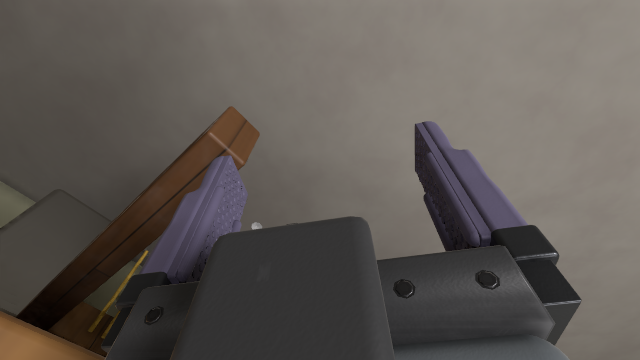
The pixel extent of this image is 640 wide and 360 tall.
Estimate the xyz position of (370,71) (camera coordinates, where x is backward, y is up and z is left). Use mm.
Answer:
(-761, 282, -131)

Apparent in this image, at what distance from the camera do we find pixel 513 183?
0.93 m

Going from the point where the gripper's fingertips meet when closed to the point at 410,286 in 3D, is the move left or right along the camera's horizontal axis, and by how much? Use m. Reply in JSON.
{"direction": "right", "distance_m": 0.018}

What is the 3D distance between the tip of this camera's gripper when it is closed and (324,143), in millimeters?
724

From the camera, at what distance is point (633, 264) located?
3.627 feet

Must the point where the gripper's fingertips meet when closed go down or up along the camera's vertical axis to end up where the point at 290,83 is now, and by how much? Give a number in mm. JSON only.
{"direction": "up", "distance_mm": 248}

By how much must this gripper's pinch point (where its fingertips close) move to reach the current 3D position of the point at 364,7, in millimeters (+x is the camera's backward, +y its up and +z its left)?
(-527, 394, -102)

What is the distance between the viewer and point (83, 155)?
0.92 metres

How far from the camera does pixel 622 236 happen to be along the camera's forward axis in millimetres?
1034

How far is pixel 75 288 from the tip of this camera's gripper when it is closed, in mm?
588

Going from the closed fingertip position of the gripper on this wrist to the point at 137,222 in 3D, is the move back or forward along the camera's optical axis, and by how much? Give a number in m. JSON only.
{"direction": "forward", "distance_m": 0.266}

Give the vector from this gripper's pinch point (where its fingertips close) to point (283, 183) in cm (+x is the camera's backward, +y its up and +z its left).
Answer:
(-79.7, -2.1, 12.1)

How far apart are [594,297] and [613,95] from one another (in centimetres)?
90.8

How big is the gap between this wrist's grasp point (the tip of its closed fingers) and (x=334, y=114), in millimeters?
691

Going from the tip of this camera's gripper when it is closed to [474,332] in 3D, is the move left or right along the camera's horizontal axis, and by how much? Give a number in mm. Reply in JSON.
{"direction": "right", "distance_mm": 27}

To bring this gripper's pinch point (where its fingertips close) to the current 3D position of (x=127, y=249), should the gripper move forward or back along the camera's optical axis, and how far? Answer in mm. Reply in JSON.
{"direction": "forward", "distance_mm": 296}

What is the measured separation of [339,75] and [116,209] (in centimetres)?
89.8

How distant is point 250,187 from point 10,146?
2.448ft

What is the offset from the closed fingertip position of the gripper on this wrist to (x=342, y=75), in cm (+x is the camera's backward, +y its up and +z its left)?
(-61.1, 26.4, -5.7)

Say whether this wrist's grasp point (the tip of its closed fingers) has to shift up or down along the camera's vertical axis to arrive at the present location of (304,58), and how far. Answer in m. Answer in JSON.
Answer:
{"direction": "up", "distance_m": 0.301}
